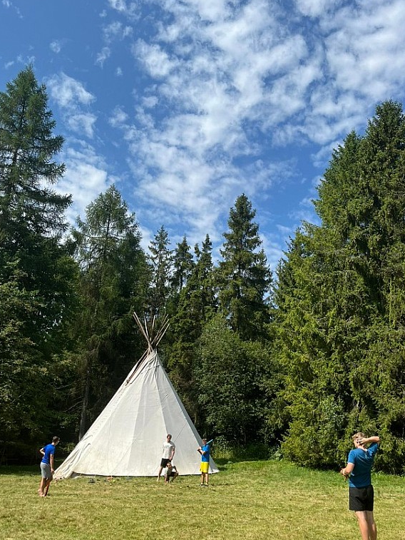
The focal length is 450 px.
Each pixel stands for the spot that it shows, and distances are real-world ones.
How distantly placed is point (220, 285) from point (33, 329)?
45.7 ft

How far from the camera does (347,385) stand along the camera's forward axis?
55.2 ft

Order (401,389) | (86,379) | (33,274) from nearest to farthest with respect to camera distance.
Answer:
(401,389)
(33,274)
(86,379)

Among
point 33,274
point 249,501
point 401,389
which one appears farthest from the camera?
point 33,274

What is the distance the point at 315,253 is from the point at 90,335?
15.7 meters

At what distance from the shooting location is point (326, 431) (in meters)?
16.2

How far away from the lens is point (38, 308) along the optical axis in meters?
21.9

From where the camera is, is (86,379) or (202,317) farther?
(202,317)

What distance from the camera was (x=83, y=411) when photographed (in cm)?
2673

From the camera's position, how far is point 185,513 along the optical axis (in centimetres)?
841

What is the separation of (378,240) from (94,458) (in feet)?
42.8

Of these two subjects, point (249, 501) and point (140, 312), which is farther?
point (140, 312)

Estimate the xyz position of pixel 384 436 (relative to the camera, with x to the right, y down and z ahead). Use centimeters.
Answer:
(601, 548, 1449)

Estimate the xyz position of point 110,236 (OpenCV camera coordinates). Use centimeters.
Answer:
(-613, -221, 3081)

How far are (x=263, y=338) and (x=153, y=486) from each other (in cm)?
1805

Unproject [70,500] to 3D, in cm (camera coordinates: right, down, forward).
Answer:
(-288, 505, 978)

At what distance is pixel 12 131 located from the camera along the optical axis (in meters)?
23.2

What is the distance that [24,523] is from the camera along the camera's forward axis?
23.9ft

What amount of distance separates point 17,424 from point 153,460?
6360 mm

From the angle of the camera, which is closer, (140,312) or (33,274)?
(33,274)

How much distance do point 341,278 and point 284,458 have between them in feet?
29.9

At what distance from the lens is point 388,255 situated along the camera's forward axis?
54.7 ft

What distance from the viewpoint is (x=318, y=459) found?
55.9 ft
